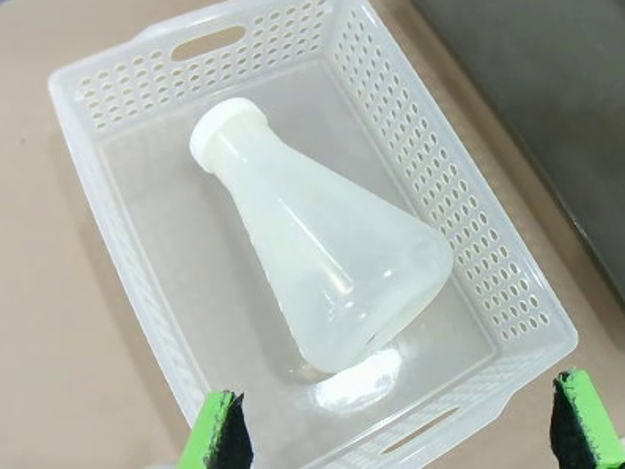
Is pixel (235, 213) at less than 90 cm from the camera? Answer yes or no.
yes
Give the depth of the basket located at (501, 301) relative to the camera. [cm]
35.4 cm
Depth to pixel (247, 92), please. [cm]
41.2 cm
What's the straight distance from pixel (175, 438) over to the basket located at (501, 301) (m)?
0.225 m
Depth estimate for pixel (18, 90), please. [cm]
39.1 cm
